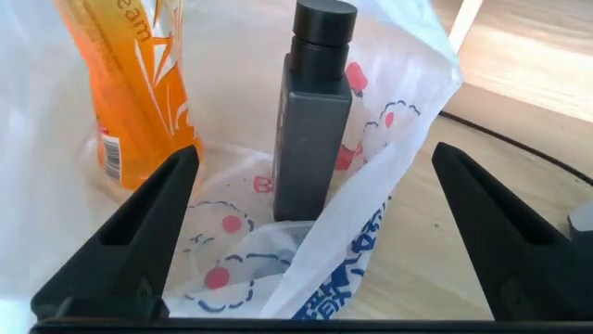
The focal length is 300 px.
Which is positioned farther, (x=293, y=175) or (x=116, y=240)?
(x=293, y=175)

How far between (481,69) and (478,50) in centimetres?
2.8

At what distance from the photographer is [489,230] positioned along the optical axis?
8.8 cm

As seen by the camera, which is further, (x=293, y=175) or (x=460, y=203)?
(x=293, y=175)

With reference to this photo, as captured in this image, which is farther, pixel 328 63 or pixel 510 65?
pixel 510 65

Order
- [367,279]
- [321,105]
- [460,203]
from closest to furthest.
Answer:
[460,203]
[321,105]
[367,279]

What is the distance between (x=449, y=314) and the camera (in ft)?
0.625

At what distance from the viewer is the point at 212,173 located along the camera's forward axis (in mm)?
250

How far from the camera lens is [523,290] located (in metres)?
0.074

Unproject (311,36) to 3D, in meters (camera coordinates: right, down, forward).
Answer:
(0.008, -0.066, 0.153)

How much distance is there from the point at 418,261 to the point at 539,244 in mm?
145

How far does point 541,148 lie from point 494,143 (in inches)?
2.36

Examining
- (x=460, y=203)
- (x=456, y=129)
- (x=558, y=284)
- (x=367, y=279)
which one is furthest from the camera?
(x=456, y=129)

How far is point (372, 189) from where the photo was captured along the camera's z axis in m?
0.175

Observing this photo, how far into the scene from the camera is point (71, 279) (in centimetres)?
6.3

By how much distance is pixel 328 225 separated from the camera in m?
0.164

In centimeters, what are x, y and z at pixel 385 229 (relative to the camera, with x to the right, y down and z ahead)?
(6.8, 4.6, 22.8)

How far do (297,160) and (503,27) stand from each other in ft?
1.255

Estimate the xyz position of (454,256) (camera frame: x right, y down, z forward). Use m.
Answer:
(0.115, 0.064, 0.218)

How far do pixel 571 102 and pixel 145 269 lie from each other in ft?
1.800

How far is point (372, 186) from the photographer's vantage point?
17.5 cm

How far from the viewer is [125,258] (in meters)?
0.068

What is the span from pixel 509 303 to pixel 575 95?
479mm
